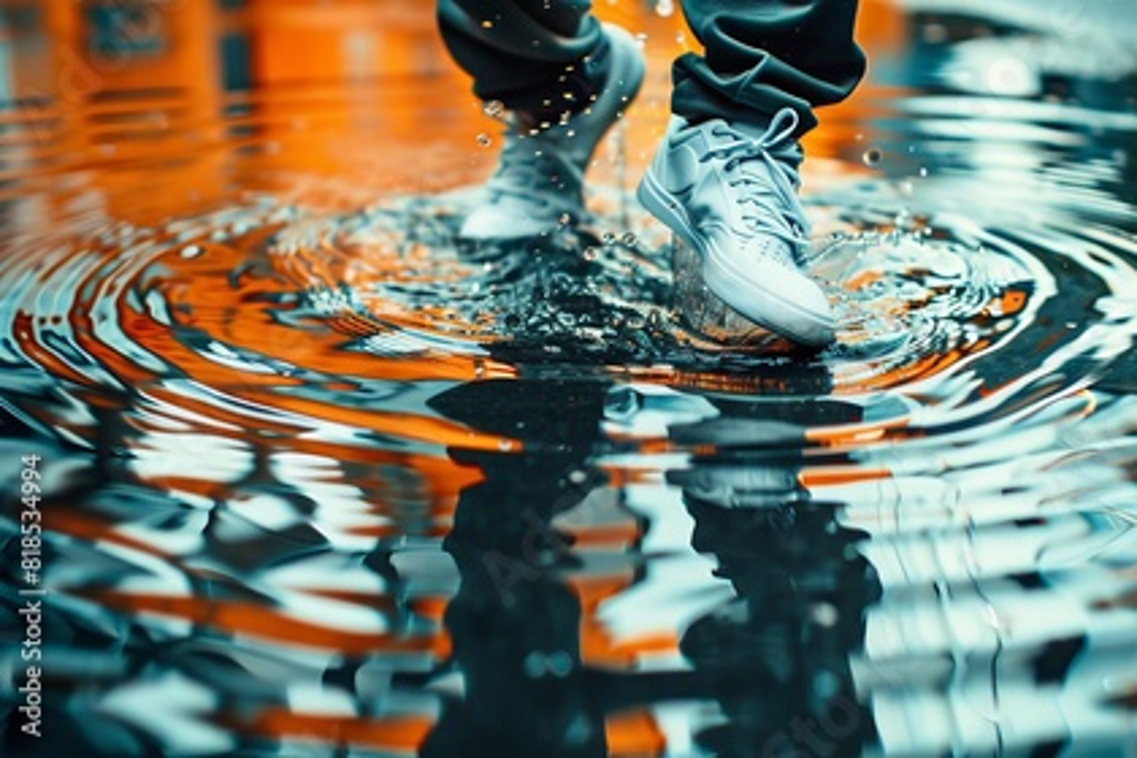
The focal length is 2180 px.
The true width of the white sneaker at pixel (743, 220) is 0.11 m.
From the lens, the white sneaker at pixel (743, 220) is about 1.92 m away.
